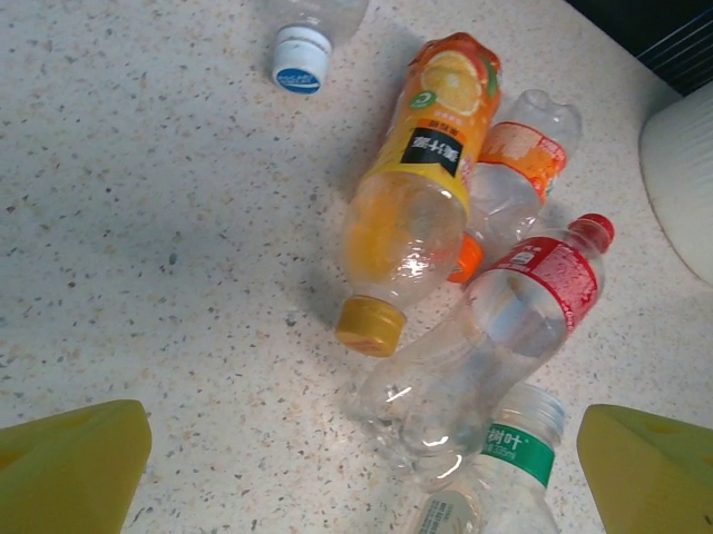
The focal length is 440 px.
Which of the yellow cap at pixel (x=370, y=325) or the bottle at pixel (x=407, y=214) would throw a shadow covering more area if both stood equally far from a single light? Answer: the bottle
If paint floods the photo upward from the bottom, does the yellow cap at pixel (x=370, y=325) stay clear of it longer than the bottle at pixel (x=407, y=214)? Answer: no
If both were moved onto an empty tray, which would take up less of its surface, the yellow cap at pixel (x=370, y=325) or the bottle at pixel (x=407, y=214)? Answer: the yellow cap
